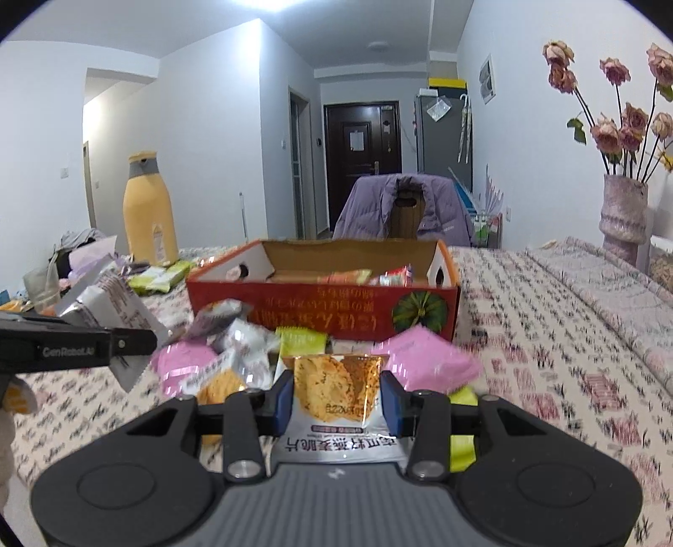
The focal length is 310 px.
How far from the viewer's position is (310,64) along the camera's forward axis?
11.823 feet

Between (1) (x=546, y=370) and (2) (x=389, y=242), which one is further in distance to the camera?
(2) (x=389, y=242)

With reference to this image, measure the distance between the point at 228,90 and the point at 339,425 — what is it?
3344mm

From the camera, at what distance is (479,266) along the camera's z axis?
23.67 inches

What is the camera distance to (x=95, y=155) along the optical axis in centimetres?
290.8

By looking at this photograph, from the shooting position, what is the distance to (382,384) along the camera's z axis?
12.2 centimetres

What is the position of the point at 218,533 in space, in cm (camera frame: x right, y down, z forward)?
(-1.9, 3.7, 3.8)

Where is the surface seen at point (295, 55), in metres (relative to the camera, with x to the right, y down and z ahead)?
(-0.547, -3.240, 3.103)

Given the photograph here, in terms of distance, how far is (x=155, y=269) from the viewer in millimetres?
616

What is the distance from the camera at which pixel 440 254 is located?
0.458 metres

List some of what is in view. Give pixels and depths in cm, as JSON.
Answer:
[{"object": "orange cracker packet", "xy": [339, 389], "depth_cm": 12.8}]

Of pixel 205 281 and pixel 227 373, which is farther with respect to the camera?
pixel 205 281

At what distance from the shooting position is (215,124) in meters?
2.586

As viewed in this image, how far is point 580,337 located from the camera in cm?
31.6

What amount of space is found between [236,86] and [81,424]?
10.585 ft

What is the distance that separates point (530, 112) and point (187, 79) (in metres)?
3.212

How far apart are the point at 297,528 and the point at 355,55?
481.2 centimetres

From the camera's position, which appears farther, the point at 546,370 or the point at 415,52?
the point at 415,52
